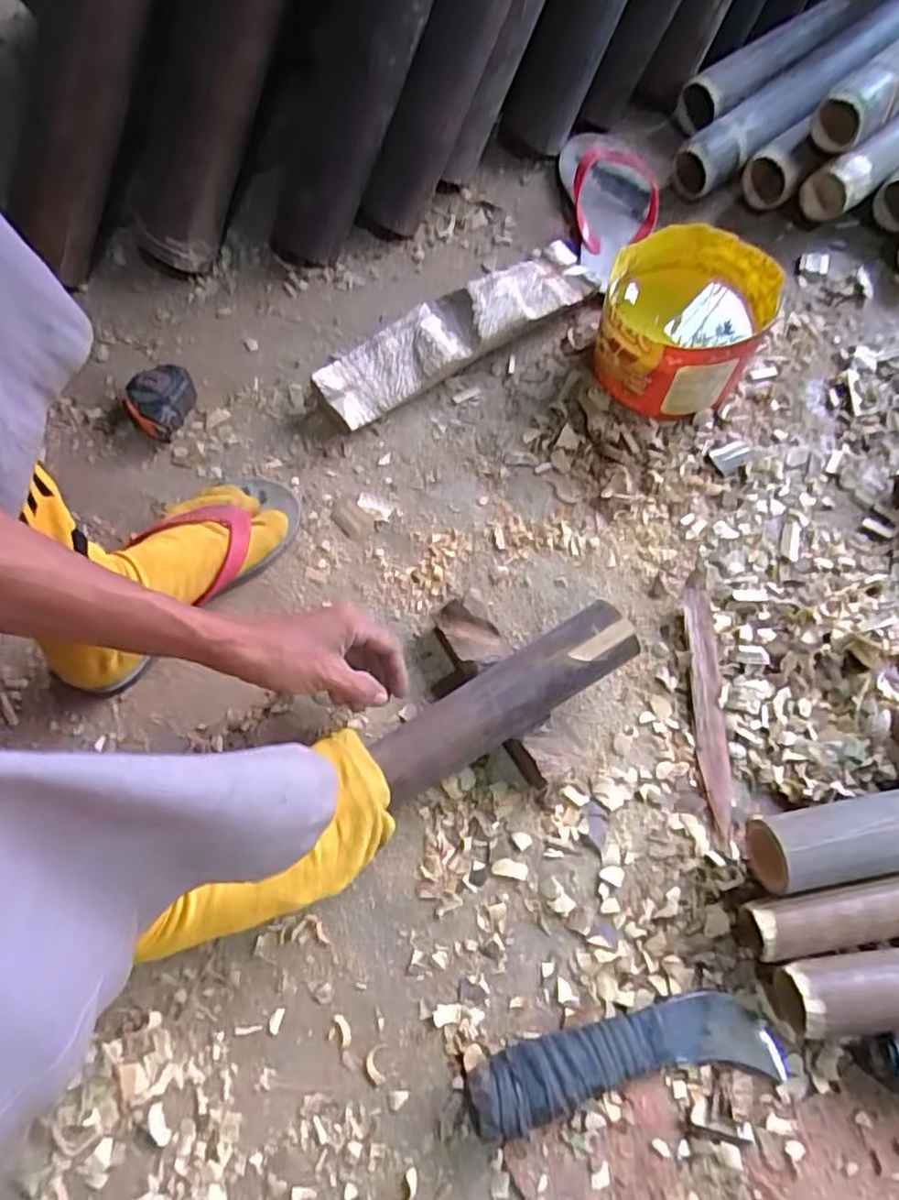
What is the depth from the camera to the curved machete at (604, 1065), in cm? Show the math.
Opposite edges: (465, 1095), (768, 1028)
Physical size across the line of sight: about 20.7 cm
Size in pixels = sqrt((768 - 465)^2 + (1095 - 1028)^2) = 310 px
Focal length: about 670 px
Depth = focal length * physical size / size in pixels = 670 * 20.7 / 310 = 44.7 cm
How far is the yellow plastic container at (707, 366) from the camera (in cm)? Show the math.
Opposite edges: (686, 224), (686, 417)
Physical size across the line of sight: about 18.1 cm
Size in pixels = 417 - 224 = 193 px
Depth = focal length * physical size / size in pixels = 670 * 18.1 / 193 = 62.8 cm
